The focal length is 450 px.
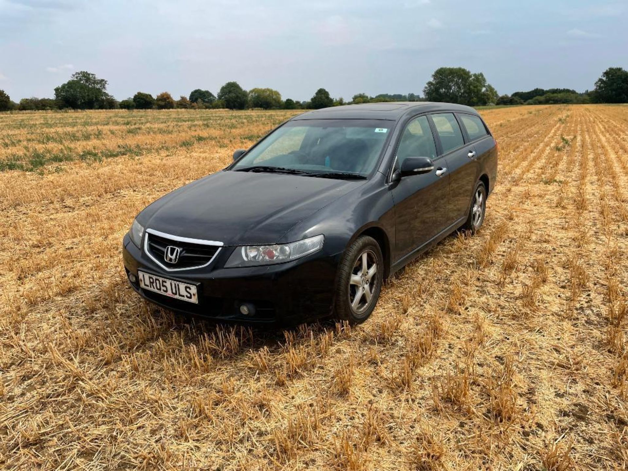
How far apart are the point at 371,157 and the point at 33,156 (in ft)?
47.2

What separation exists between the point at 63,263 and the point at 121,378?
2882 mm

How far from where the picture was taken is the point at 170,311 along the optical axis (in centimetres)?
329

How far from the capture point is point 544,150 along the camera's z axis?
14.4 meters

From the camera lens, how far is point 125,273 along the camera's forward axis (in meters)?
4.52

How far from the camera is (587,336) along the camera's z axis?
3.36 meters

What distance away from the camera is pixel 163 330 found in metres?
3.53

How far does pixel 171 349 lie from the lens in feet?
10.6

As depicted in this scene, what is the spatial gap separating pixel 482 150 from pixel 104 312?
188 inches

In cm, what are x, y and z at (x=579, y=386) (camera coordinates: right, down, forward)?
(166, 94, 278)

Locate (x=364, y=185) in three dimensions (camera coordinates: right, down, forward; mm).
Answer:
(400, -392, 3527)

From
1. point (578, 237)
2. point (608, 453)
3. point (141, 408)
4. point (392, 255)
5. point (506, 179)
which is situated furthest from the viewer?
point (506, 179)

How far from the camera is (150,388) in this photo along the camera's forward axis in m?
2.85

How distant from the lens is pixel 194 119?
40.3m

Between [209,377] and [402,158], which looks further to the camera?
[402,158]

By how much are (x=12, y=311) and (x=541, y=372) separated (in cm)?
428

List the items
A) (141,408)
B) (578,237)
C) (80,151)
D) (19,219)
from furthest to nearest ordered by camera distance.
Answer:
(80,151)
(19,219)
(578,237)
(141,408)

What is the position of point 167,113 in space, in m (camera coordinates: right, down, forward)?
(-19.39, -16.14, 59.06)

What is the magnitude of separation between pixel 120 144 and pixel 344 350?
17352 mm

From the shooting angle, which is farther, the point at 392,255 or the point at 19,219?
the point at 19,219

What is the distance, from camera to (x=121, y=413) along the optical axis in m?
2.62

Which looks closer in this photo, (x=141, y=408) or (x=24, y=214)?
(x=141, y=408)

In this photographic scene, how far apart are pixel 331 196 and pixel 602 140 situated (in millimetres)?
17838
